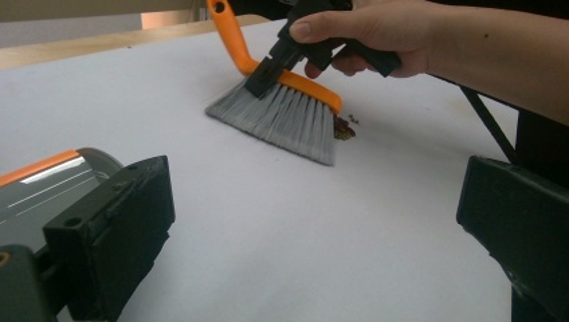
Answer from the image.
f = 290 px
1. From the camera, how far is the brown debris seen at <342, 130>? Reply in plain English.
Roughly 13.4 inches.
